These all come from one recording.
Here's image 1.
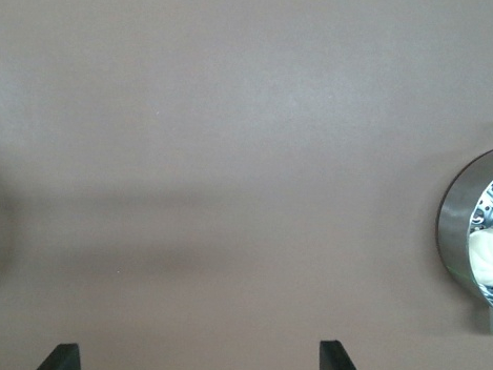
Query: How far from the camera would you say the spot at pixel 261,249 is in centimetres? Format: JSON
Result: {"result_cm": 58.8}
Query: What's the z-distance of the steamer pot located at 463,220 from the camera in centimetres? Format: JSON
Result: {"result_cm": 52.7}
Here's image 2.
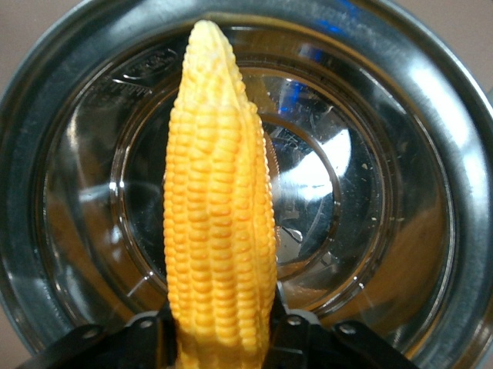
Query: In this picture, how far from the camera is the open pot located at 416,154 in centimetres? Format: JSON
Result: {"result_cm": 16.3}
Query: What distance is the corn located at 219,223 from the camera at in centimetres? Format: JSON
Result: {"result_cm": 10.2}
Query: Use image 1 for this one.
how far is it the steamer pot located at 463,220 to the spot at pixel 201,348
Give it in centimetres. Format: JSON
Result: {"result_cm": 40.7}
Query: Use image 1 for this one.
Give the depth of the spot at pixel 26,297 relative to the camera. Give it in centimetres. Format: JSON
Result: {"result_cm": 59.1}
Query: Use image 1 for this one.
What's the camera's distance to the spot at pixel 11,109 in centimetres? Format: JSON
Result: {"result_cm": 56.1}
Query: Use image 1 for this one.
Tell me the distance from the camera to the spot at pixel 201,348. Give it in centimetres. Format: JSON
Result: {"result_cm": 60.4}
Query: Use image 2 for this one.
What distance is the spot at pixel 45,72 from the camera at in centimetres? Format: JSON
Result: {"result_cm": 14.0}
